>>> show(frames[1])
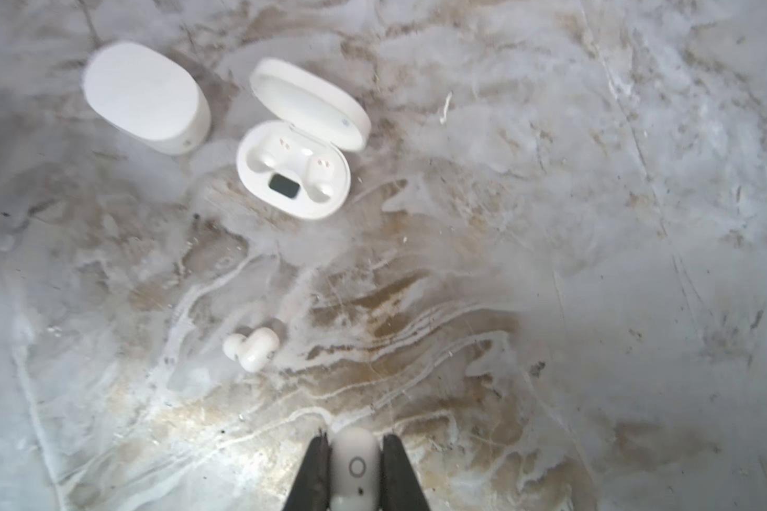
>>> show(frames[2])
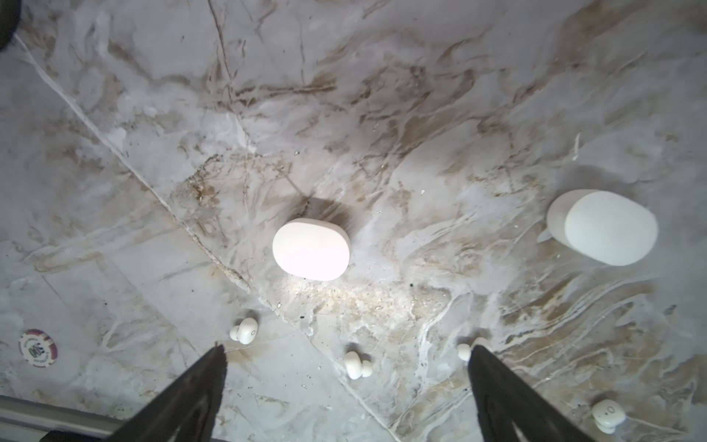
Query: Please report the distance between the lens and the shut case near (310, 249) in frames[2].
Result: 7.3 in
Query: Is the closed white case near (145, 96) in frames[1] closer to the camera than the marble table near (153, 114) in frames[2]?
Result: Yes
